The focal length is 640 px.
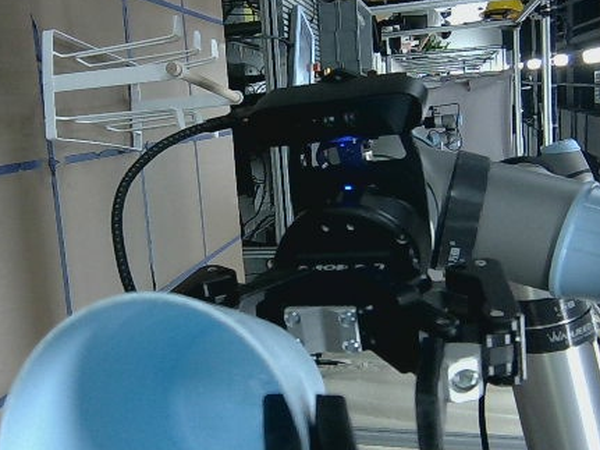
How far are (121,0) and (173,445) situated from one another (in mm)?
862

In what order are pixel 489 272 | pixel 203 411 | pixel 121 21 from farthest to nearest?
pixel 121 21, pixel 489 272, pixel 203 411

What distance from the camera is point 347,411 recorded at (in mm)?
149

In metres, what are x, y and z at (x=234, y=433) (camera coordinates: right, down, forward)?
(-0.022, 0.070, 0.219)

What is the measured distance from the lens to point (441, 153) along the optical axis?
1.361ft

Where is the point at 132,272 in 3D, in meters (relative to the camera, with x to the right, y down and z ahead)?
(-0.252, 0.071, 0.962)

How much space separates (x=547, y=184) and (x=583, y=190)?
0.067 feet

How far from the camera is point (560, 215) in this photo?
1.295 feet

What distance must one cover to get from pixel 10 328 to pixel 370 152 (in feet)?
1.734

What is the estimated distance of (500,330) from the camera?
9.00 inches

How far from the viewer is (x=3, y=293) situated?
26.55 inches

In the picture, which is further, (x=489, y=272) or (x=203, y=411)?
(x=489, y=272)

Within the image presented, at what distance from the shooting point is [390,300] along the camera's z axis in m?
0.252

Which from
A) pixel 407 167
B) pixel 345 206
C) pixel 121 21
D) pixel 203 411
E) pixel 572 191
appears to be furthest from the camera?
pixel 121 21

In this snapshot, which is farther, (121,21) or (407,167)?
(121,21)

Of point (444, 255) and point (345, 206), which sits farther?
point (444, 255)

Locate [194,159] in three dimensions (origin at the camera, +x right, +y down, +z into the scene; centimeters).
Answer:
(-20.2, -12.5, 121.5)

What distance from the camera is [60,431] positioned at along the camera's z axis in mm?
187

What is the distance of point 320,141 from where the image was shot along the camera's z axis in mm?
307

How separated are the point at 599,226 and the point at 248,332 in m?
0.298

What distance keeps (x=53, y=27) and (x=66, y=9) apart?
40mm

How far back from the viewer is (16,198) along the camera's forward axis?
0.694 metres

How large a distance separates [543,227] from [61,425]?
12.01 inches
